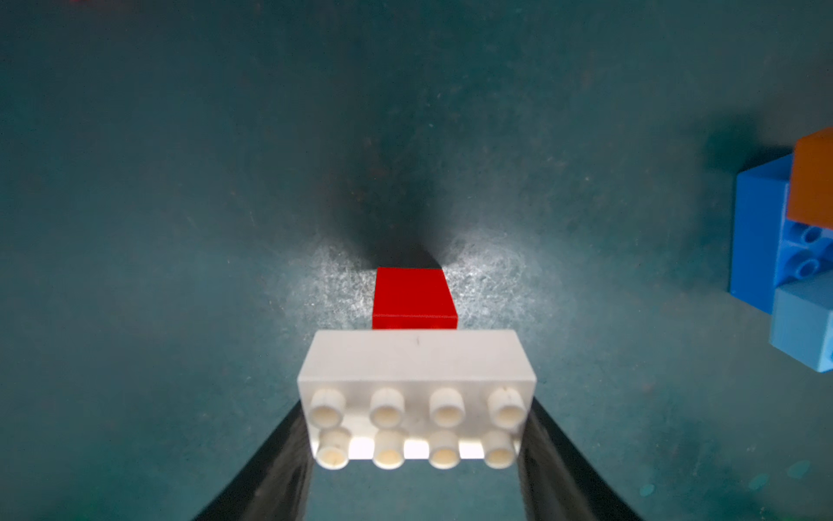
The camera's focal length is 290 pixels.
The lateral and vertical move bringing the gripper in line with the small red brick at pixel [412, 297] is 0 inches left and 1 inch up.
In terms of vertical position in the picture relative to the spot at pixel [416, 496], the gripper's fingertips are further up.
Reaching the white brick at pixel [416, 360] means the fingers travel 0 inches right, 1 inch up and 0 inches back.
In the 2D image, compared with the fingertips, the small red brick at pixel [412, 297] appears higher.
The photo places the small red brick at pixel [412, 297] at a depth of 5 inches.
